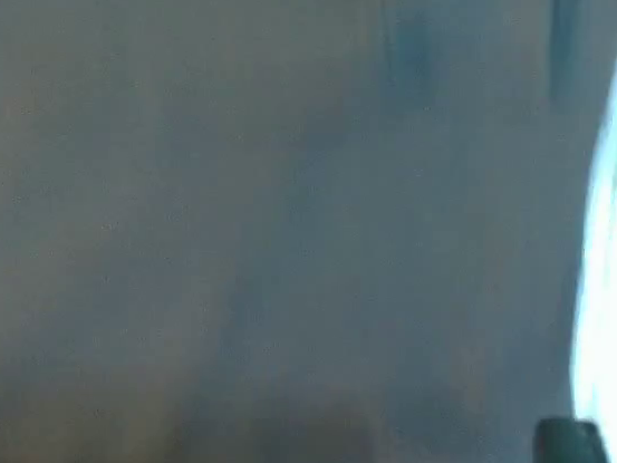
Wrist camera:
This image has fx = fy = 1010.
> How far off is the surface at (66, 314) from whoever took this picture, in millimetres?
271 mm from the camera.
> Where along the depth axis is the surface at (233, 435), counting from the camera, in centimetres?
It's roughly 26.9 cm from the lens.
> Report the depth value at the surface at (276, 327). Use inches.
10.7 in.
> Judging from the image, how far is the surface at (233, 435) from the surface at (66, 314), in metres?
The distance is about 0.052 m.
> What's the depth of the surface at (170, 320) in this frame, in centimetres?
27.1 cm, roughly.
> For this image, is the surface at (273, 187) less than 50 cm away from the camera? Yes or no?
Yes.
